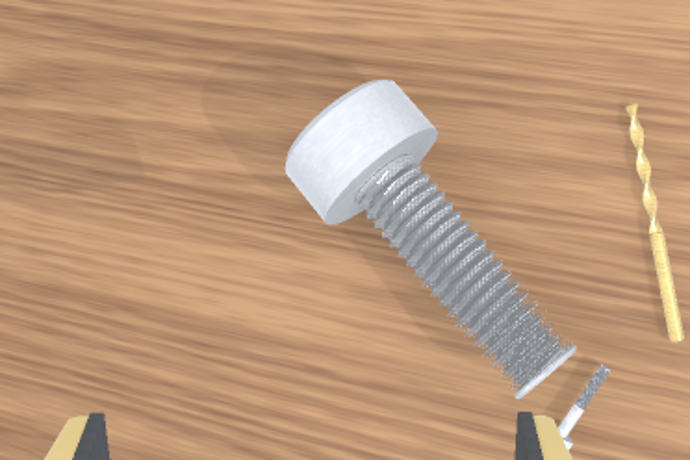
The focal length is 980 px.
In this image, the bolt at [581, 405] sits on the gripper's right.
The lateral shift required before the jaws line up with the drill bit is 8.3 cm right.
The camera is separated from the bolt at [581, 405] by 24.6 cm.
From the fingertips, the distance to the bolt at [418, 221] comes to 9.6 cm.
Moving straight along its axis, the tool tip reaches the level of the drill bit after 9.5 cm.
